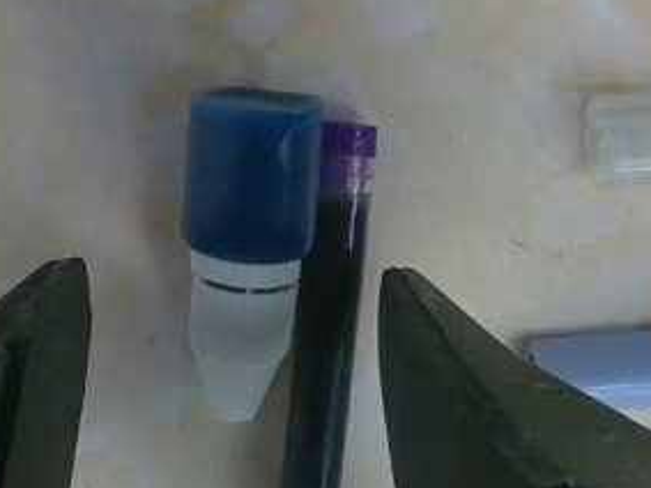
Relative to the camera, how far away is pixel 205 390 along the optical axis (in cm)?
15.8

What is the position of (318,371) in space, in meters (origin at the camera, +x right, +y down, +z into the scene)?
(-0.002, 0.020, 0.159)

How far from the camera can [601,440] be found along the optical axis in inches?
3.43

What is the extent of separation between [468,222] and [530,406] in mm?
73

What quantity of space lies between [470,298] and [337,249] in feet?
0.086

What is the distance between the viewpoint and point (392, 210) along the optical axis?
0.539 feet

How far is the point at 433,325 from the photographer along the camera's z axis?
118 mm

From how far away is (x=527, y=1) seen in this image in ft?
0.530

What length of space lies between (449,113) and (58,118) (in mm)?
63

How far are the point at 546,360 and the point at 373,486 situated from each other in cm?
3.5

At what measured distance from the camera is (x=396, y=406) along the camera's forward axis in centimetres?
13.0

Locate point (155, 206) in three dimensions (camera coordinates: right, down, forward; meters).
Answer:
(-0.028, -0.006, 0.159)

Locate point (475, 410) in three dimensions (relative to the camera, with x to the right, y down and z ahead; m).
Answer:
(0.013, 0.015, 0.094)

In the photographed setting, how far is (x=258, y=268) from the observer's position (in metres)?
0.147

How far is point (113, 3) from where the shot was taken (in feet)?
0.503

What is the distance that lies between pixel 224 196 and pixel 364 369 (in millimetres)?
41

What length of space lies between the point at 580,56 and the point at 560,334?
0.046 m

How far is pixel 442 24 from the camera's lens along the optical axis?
16.0cm
